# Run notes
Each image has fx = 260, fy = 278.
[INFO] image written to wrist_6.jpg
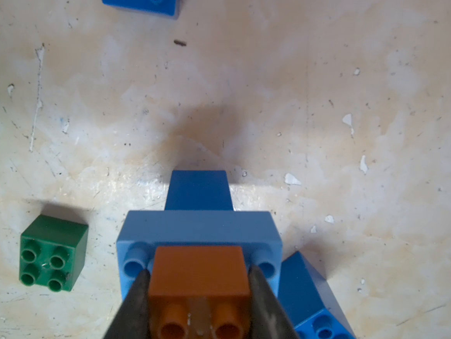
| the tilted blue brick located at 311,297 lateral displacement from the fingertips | Right by 61 millimetres. |
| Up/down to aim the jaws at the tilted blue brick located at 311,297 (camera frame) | Down. |
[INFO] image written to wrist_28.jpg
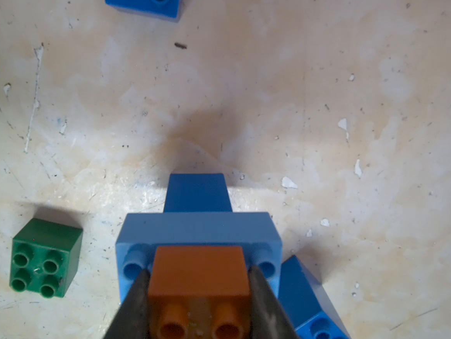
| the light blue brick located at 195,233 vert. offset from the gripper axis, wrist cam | Up by 11 millimetres. |
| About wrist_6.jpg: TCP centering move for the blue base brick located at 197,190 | Left by 0 millimetres and up by 4 millimetres. |
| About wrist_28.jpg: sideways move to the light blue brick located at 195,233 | Left by 1 millimetre. |
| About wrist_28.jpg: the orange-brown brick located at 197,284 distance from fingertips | 17 millimetres. |
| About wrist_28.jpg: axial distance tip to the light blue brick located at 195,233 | 12 millimetres. |
